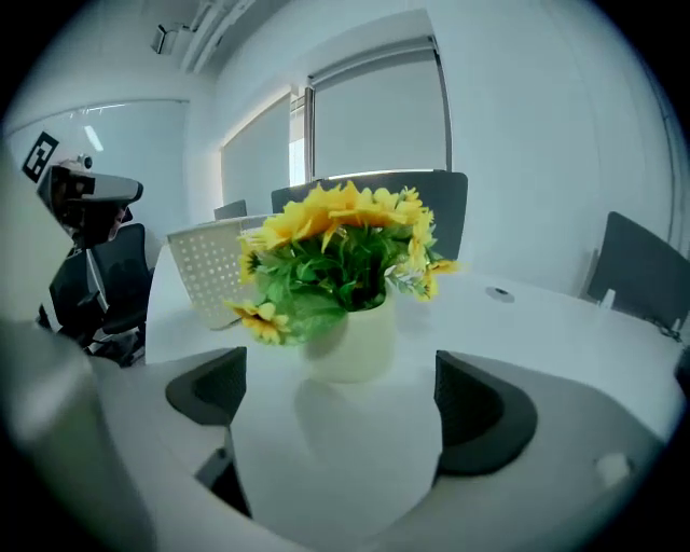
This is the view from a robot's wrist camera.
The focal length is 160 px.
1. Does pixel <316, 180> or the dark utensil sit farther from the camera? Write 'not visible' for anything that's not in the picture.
not visible
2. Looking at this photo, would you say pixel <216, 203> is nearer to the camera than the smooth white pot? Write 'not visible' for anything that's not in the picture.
nope
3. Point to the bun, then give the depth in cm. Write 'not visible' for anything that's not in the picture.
not visible
